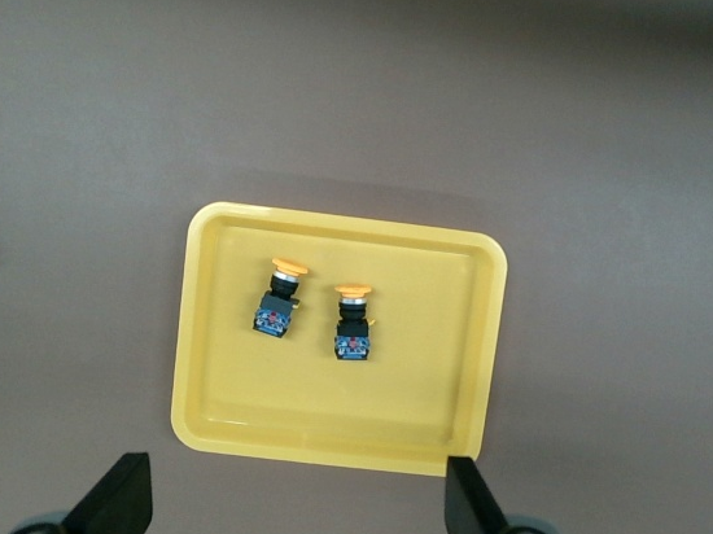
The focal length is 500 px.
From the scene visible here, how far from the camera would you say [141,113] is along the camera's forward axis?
53.0 cm

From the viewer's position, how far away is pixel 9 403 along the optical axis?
0.532 meters

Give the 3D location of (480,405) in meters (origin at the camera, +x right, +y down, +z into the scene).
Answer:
(0.132, 0.148, 0.537)

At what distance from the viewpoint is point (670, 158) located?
565 mm

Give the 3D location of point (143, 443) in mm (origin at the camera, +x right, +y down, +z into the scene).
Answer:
(-239, 198, 543)

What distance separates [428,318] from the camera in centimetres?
55.7

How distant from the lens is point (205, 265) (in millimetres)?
529

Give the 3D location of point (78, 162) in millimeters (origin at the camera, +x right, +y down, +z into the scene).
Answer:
(-298, -112, 527)

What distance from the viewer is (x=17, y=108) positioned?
52.1 centimetres

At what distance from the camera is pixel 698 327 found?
0.575 meters

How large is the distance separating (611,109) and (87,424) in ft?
2.209

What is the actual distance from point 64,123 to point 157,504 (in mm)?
432

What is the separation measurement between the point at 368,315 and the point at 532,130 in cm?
26.8

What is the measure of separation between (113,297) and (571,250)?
50.5 cm

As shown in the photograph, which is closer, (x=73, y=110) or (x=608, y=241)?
(x=73, y=110)

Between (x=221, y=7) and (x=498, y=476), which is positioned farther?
(x=498, y=476)

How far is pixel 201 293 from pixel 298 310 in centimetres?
10.5

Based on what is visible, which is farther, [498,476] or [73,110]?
[498,476]

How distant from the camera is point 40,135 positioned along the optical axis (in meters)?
0.524

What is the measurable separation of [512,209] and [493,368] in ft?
0.584

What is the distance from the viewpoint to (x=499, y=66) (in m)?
0.551
